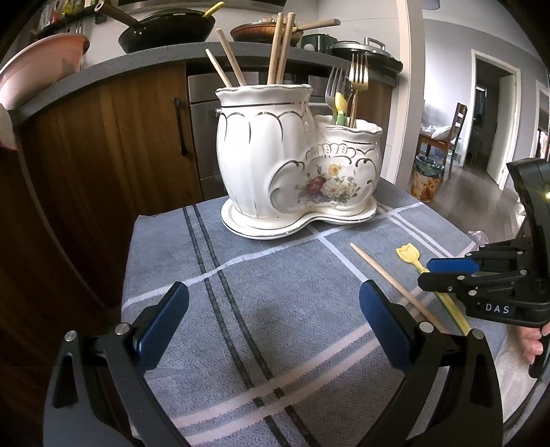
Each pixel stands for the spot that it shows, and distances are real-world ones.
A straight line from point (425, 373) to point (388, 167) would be 50.4 in long.
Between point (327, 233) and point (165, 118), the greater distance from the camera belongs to point (165, 118).
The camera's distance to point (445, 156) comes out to 60.2 in.
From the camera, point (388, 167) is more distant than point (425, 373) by 41.6 in.
